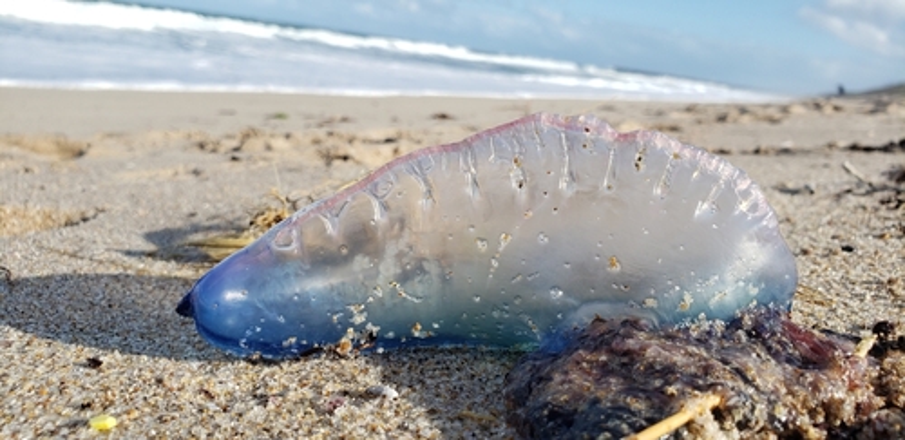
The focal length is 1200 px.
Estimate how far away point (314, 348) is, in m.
0.32
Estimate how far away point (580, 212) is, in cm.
29.9
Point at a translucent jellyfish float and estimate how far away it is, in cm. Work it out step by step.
Pixel: (504, 245)
Edges: (183, 299), (770, 212)
Apparent size = sqrt((770 - 183)^2 + (299 - 212)^2) = 593 px
Actual size: about 15.0 cm
Distance from the camera = focal length * actual size / apparent size = 1200 * 15.0 / 593 = 30.4 cm
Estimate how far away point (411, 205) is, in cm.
30.1
